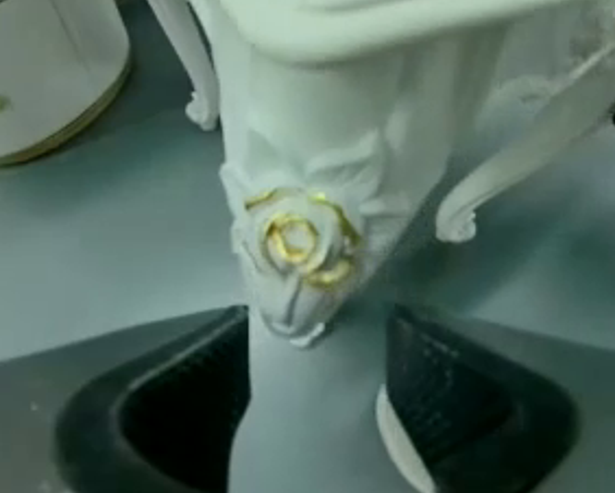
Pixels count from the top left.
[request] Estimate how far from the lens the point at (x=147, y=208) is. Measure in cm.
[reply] 43.2
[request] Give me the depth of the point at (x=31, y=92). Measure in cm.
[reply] 36.2
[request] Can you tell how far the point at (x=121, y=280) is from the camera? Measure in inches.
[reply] 15.8
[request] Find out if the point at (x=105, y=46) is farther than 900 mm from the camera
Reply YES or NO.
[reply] NO
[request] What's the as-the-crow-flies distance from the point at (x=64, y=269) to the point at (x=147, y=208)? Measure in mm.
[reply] 141
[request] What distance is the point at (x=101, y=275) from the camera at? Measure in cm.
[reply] 40.2
